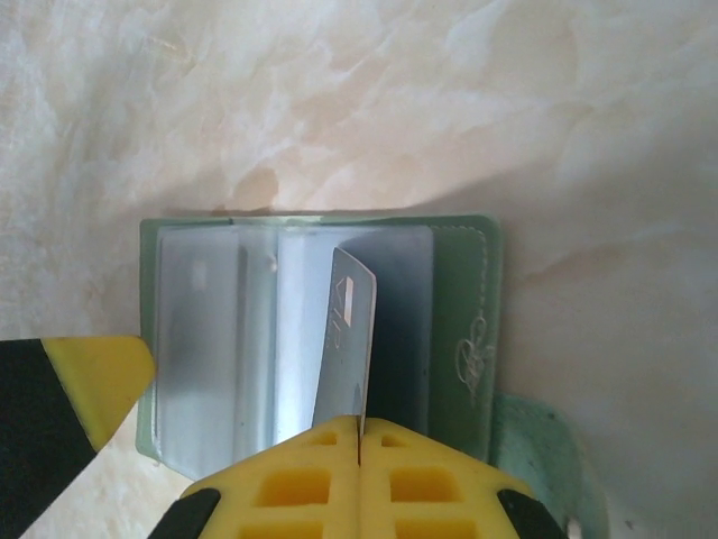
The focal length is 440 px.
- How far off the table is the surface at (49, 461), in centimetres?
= 6.2
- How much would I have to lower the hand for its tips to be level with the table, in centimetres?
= 2.9
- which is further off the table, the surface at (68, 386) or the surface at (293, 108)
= surface at (68, 386)
